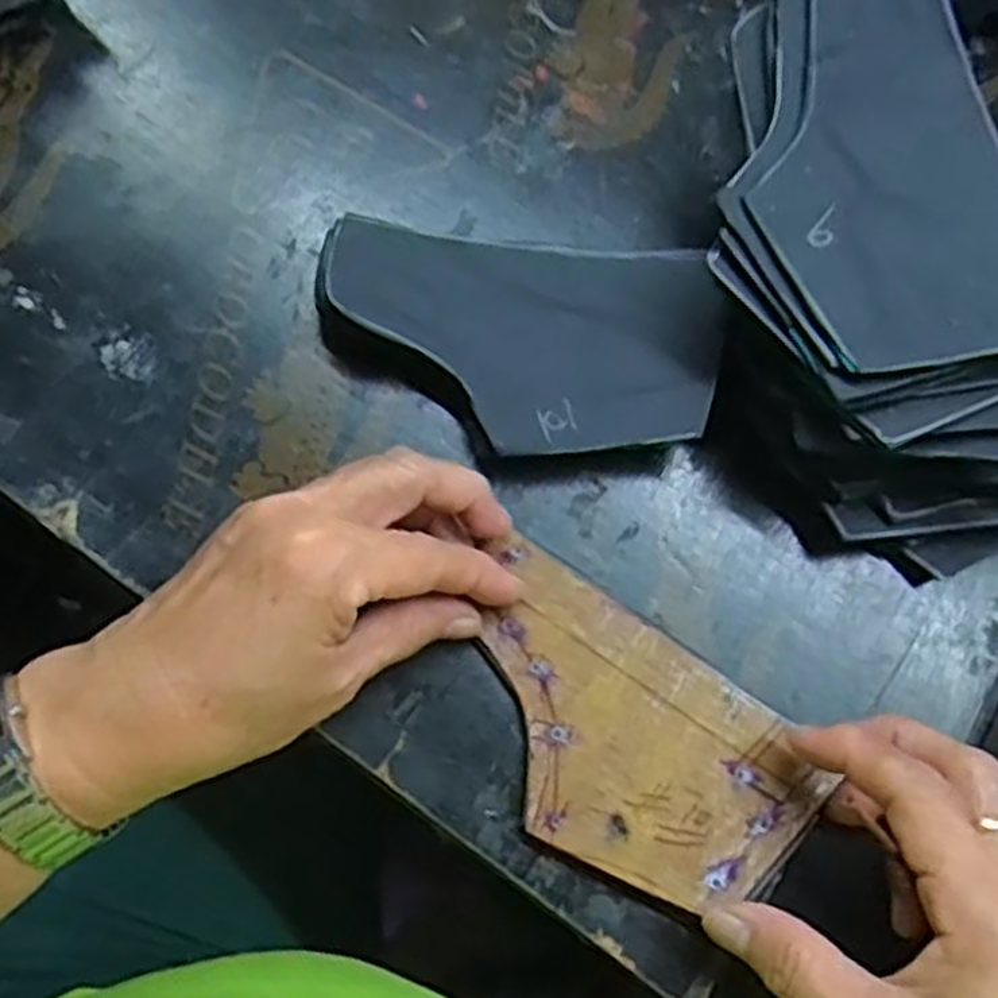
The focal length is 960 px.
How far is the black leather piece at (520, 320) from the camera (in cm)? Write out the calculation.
Edges: (318, 297), (724, 339)
True size ≈ 15.0 cm
Apparent size = √((724 - 318)² + (339 - 297)²) = 408 px
Depth = focal length × true size / apparent size = 960 × 15.0 / 408 = 35.3 cm
